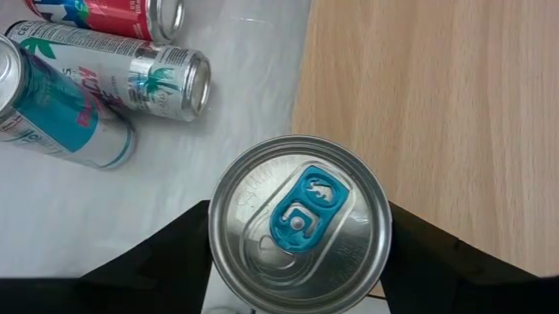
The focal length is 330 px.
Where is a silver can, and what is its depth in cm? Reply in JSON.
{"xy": [302, 215], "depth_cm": 9.0}
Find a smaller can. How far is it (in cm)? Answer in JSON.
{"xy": [123, 4], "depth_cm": 24.9}
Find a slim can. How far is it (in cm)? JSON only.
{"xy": [3, 98], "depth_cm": 15.9}
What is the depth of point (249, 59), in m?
0.297
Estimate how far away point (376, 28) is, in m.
0.249
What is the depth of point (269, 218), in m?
0.091
